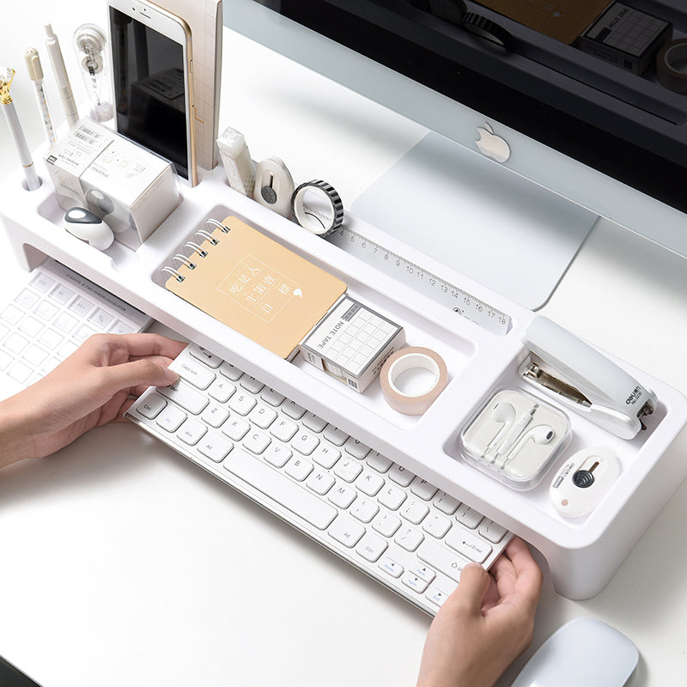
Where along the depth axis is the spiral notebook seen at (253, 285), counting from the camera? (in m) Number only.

1.102

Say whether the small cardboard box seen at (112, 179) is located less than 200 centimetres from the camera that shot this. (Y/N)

Y

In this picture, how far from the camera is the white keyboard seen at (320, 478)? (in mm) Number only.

1069

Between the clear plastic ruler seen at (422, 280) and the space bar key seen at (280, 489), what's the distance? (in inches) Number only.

7.4

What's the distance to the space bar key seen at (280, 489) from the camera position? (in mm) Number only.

1065

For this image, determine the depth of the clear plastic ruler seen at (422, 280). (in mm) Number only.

1111

